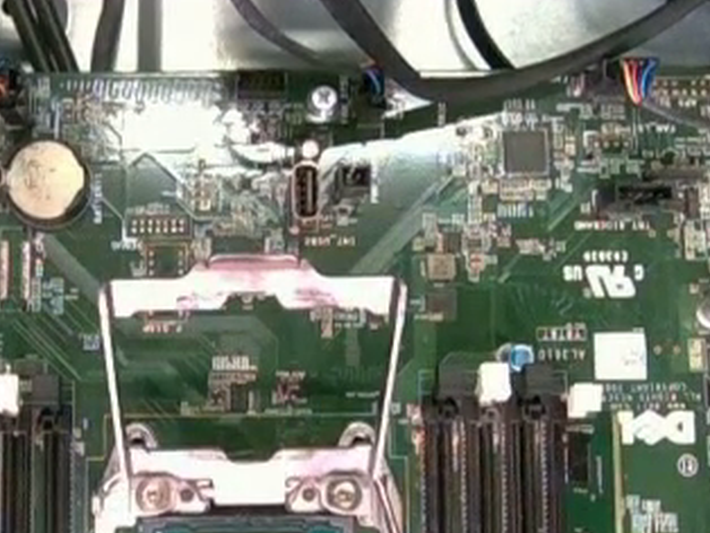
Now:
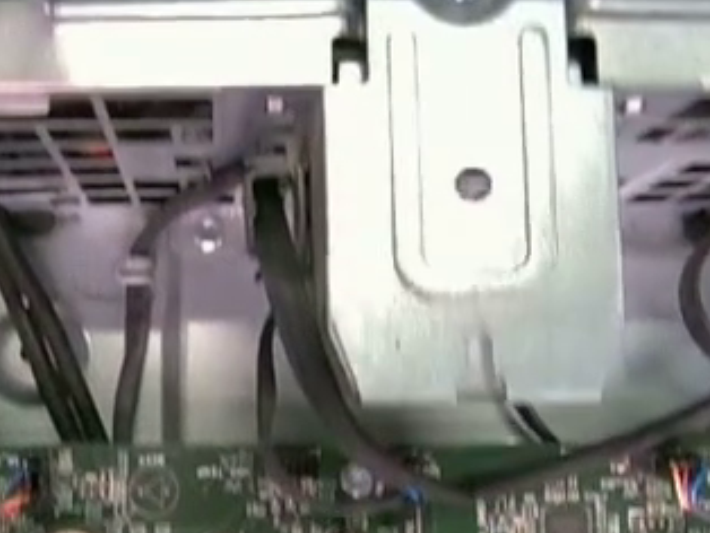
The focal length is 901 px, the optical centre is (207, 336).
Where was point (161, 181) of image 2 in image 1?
out of view
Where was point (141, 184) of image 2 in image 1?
out of view
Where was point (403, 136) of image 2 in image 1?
out of view
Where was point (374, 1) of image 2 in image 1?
out of view
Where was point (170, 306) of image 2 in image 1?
out of view
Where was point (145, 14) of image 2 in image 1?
out of view
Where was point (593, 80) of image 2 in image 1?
out of view
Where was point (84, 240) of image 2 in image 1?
out of view
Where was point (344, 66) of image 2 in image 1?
out of view
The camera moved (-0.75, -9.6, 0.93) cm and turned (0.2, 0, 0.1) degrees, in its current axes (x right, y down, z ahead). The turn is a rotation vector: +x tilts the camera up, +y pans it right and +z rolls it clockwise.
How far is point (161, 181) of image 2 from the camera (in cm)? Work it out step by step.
Match in image 1: out of view, so can't triangulate
Depth by eye ≈ 21.5 cm
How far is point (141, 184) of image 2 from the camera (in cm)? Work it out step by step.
Match in image 1: out of view, so can't triangulate
Depth by eye ≈ 21.5 cm
